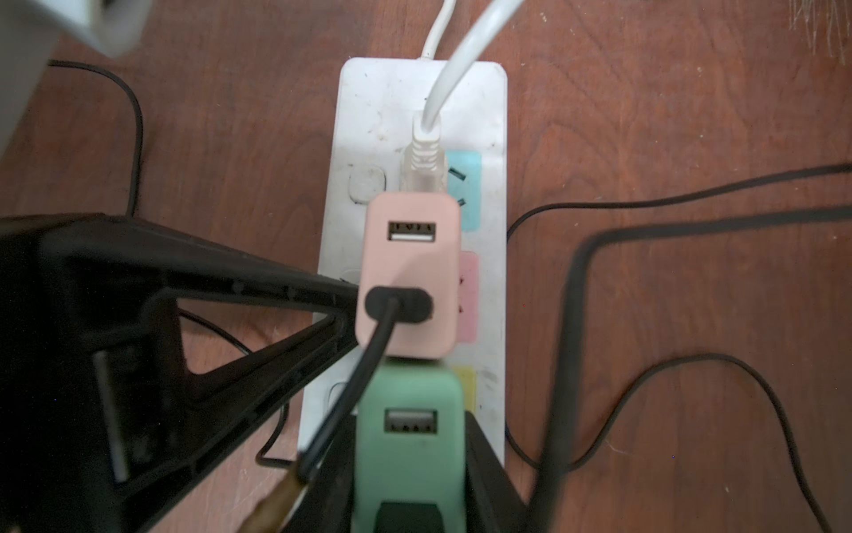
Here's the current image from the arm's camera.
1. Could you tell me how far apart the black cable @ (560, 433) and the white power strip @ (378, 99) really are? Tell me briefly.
A string stretched from the black cable @ (560, 433) to the white power strip @ (378, 99) would measure 6.4in.
